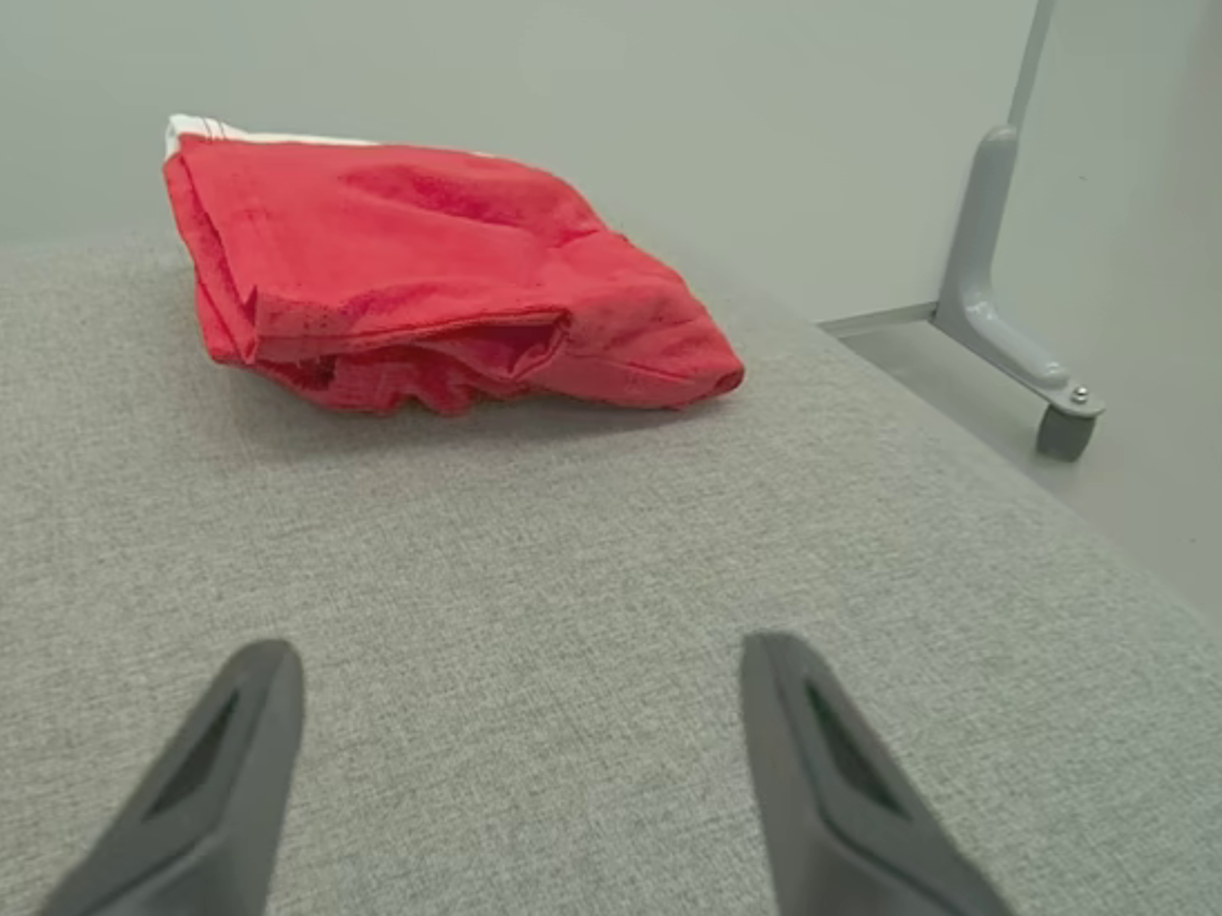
Give an estimate of the overall length of the garment at (x=416, y=271). Report lengths in millimeters.
The overall length of the garment at (x=416, y=271) works out to 153 mm.
Report the depth value at the garment at (x=416, y=271). Report lengths in millimeters.
The depth of the garment at (x=416, y=271) is 303 mm.
